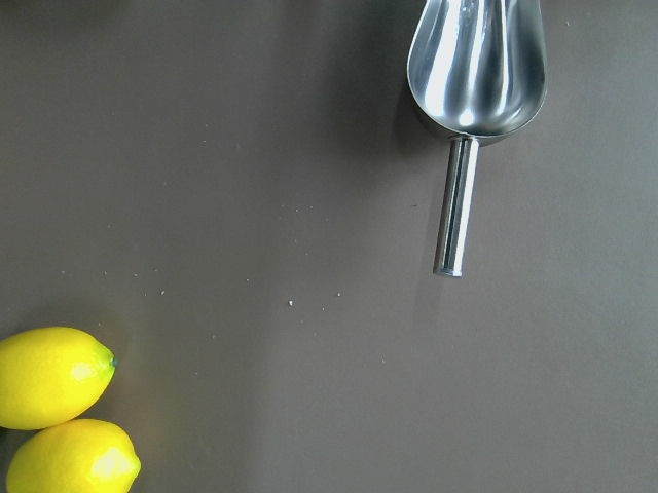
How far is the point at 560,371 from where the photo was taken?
367 millimetres

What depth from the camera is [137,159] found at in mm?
363

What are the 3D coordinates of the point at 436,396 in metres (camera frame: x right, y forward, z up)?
(0.082, 0.366, -0.117)

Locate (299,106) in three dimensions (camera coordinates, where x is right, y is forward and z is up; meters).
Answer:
(-0.023, 0.365, 0.107)

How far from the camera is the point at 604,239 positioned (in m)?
0.368

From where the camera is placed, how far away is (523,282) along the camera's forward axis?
367 millimetres

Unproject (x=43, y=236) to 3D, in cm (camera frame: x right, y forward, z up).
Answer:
(-21.8, 36.2, 0.6)

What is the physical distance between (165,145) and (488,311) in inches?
11.00

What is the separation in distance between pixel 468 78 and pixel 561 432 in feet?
0.916

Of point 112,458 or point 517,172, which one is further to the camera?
point 517,172

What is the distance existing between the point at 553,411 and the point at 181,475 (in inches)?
11.43

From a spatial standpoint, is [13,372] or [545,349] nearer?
[13,372]

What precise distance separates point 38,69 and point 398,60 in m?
0.276

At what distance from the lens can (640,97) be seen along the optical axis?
1.210ft

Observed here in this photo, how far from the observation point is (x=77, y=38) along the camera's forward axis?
36.3 centimetres

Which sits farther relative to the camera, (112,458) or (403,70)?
(403,70)

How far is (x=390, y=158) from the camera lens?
0.366 meters

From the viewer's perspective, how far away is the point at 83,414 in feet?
1.186

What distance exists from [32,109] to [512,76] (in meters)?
0.359

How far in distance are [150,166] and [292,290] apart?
14.4 cm

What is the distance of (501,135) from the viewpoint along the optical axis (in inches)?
12.61
